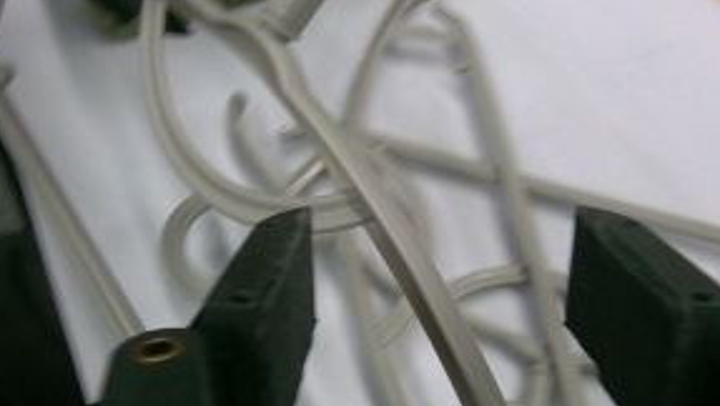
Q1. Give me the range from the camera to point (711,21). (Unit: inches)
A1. The depth is 15.5 inches.

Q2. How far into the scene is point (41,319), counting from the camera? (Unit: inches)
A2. Maybe 14.6 inches.

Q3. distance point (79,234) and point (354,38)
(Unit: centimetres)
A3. Just about 21.4 centimetres.

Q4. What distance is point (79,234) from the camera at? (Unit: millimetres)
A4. Roughly 302 millimetres from the viewpoint.

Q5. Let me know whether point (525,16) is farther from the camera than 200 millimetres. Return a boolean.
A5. True

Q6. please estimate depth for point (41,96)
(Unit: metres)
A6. Point (41,96) sits about 0.356 metres away.

